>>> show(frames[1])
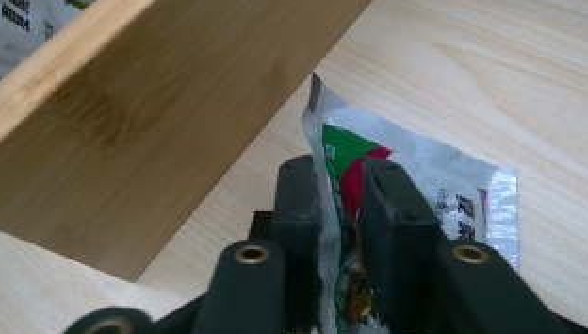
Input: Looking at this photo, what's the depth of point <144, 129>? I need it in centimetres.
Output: 10.6 centimetres
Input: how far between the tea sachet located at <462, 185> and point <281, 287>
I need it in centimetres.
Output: 7.7 centimetres
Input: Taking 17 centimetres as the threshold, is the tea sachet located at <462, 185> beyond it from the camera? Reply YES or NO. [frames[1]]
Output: NO
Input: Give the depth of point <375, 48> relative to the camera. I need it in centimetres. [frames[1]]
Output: 16.9 centimetres
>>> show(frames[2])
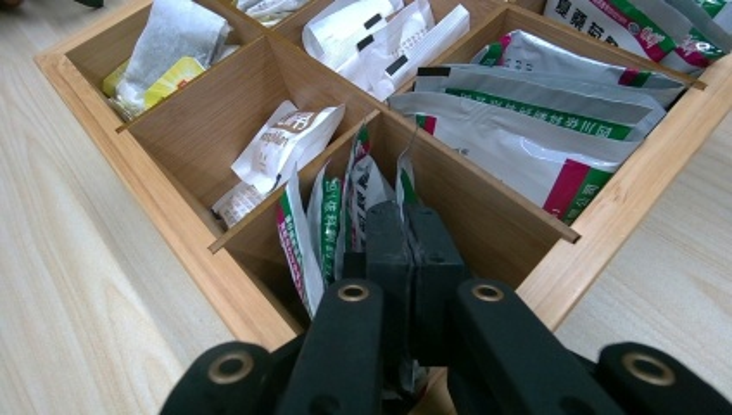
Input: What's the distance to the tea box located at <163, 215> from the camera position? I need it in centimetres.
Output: 11.7 centimetres
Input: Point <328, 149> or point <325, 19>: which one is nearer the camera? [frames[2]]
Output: point <328, 149>
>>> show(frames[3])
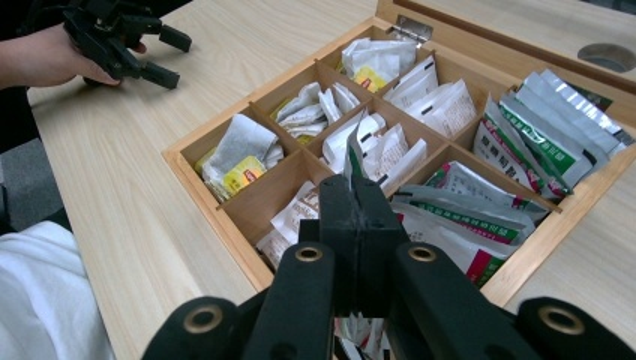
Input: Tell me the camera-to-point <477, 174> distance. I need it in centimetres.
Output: 19.3 centimetres
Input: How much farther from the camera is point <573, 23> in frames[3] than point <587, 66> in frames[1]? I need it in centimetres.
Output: 21.8 centimetres
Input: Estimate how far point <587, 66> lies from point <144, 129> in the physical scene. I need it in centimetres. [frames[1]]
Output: 15.9 centimetres
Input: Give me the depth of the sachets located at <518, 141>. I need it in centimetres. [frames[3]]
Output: 18.7 centimetres
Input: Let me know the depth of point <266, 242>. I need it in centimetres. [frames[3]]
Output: 25.7 centimetres
